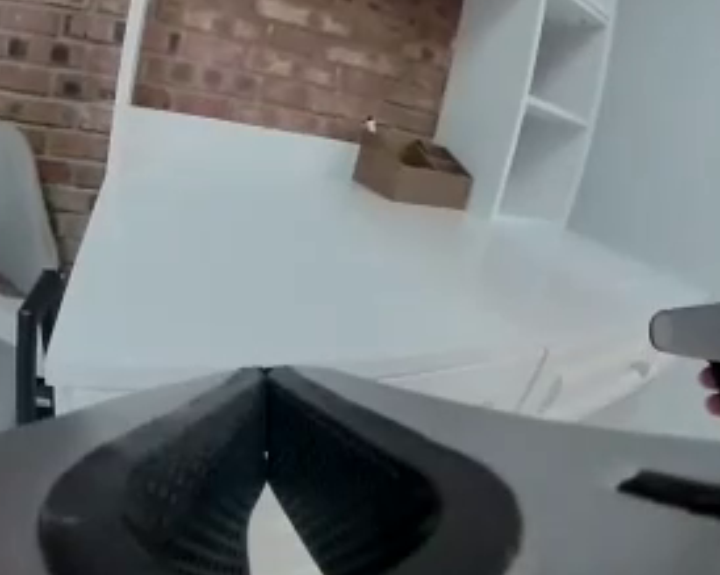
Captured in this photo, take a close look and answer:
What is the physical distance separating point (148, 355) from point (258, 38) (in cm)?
73.3

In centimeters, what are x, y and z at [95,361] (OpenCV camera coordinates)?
(-13.0, 4.5, 17.8)

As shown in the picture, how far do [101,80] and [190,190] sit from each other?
376mm

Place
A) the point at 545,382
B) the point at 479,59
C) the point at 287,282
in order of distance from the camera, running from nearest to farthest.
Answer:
the point at 287,282
the point at 545,382
the point at 479,59

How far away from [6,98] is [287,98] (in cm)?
58.9

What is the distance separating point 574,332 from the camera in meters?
0.41

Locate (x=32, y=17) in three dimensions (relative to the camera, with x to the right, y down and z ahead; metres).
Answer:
(-0.581, -0.468, 0.441)

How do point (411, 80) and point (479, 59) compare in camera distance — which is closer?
point (479, 59)

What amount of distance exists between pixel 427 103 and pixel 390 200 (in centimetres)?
39.3

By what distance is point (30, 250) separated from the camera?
19.41 inches

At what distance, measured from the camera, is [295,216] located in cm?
50.4

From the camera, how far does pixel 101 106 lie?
595 mm

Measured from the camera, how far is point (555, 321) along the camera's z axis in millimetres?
423

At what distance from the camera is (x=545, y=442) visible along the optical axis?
7.9 centimetres

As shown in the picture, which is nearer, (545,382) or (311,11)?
(545,382)

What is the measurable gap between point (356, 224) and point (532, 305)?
9.56 inches

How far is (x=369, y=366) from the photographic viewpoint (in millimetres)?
265

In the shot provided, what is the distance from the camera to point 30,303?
353 millimetres

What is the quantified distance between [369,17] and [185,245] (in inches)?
29.61

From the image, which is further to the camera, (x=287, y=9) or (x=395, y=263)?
(x=287, y=9)

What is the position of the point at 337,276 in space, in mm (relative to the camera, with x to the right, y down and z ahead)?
(-20, -9, 372)

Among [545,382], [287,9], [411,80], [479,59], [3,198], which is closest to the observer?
[545,382]

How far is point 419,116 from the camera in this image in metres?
0.97
